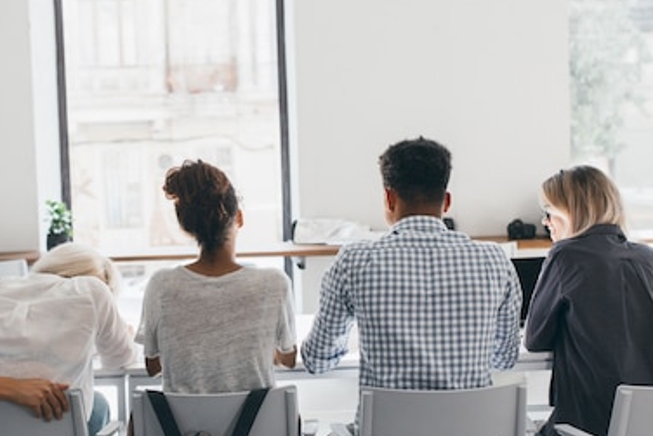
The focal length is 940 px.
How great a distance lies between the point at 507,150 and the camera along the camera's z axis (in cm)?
503

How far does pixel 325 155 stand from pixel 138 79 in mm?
1219

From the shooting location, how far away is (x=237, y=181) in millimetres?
5423

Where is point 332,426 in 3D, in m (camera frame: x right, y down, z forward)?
(0.01, 0.50, 2.28)

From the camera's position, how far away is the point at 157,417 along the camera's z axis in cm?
195

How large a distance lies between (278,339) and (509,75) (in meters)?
3.25

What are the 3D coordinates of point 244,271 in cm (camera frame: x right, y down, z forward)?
(-19, 12, 211)

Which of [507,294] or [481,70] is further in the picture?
[481,70]

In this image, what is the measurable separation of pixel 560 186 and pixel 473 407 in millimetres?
762

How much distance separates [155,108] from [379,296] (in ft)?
11.6

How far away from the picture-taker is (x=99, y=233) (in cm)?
540

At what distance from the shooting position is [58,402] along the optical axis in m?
1.98

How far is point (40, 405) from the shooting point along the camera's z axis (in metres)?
1.95

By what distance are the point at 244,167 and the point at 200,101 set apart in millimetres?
455

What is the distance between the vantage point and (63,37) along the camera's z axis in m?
5.29

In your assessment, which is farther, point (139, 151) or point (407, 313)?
point (139, 151)

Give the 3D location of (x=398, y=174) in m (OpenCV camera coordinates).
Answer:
(0.16, -0.10, 2.19)

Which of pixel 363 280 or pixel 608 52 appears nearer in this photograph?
pixel 363 280

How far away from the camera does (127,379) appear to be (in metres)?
2.45

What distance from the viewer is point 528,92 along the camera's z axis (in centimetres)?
503

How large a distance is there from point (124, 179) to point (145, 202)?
178mm
